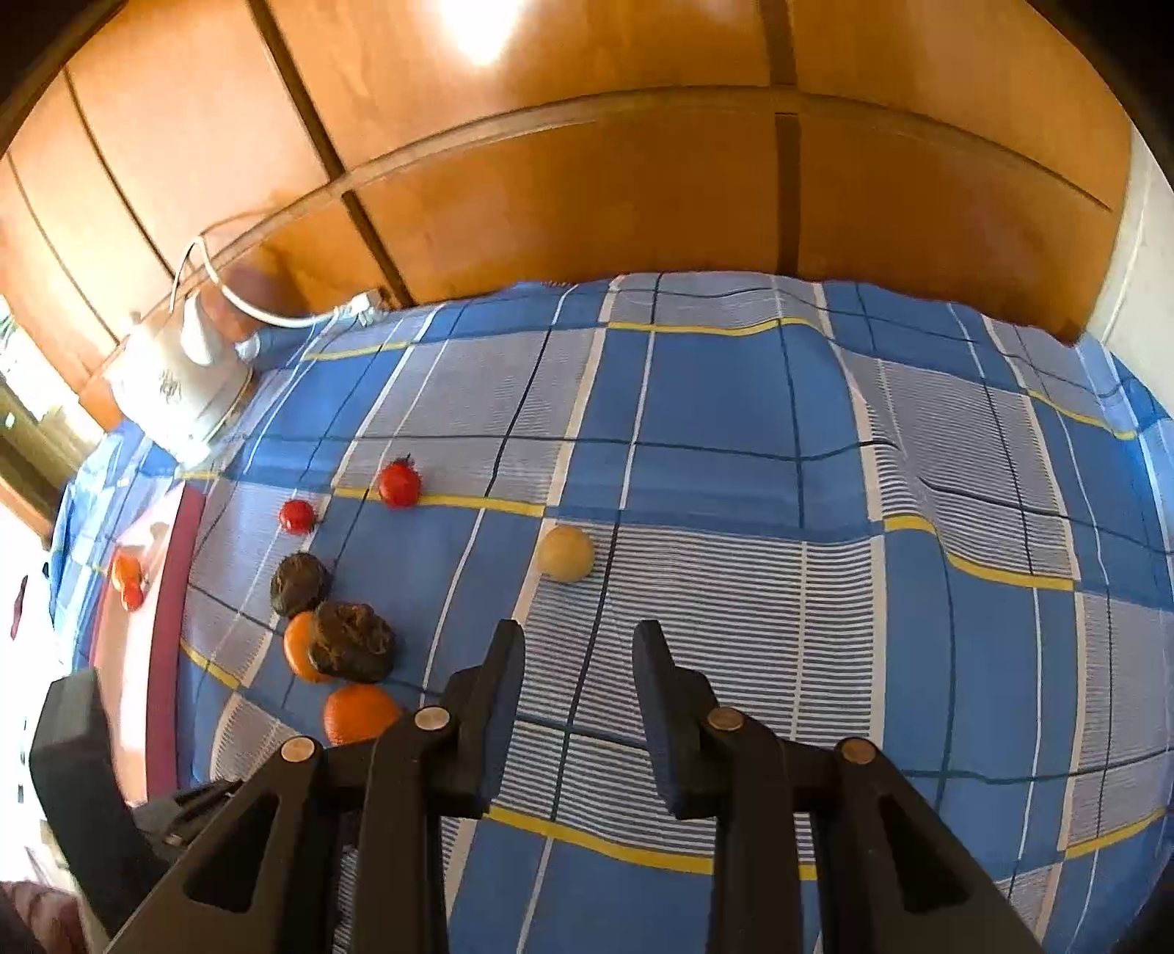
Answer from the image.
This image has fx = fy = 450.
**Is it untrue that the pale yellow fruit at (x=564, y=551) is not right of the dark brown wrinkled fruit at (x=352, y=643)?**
Yes

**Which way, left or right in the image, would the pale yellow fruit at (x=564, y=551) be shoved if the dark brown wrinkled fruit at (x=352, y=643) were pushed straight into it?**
Right

